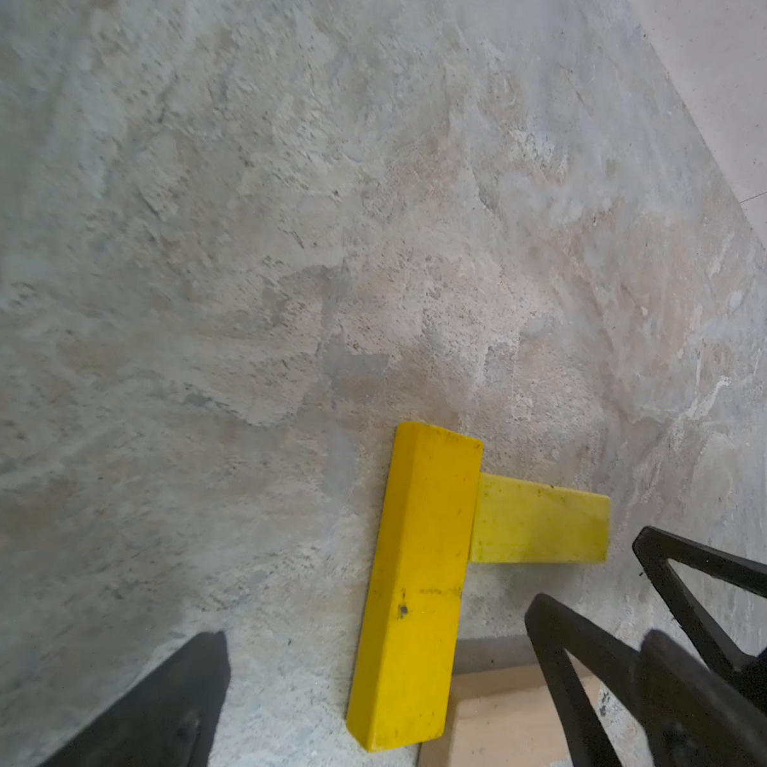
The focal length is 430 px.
left/right distance from the fingertips to the long yellow bar at pixel [411, 619]
(in m) Answer in JSON. Count right as positive.
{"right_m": -0.006}

The long yellow bar at pixel [411, 619] is how far from the camera? (in m) Answer in JSON.
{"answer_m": 0.128}

